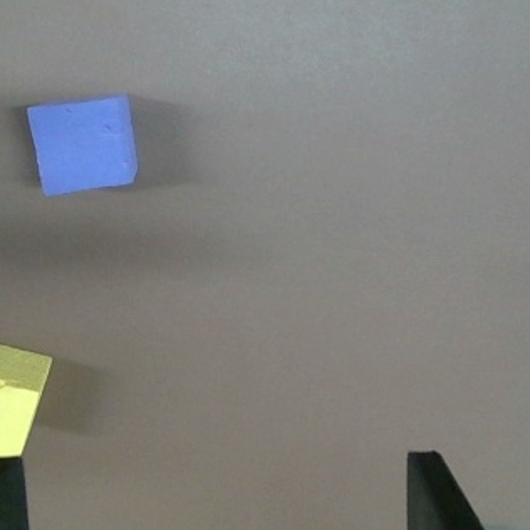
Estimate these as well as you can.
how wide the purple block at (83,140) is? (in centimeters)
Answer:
6.3 cm
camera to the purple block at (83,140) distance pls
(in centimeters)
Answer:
42.7 cm
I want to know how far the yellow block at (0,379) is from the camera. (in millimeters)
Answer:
472 mm
